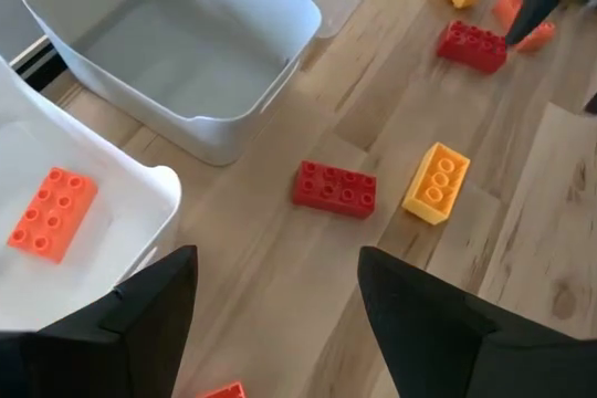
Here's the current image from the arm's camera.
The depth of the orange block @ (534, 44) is 38.4 cm.
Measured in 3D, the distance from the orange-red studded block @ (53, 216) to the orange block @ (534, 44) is 49.8 cm.
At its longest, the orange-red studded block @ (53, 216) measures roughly 6.1 cm.
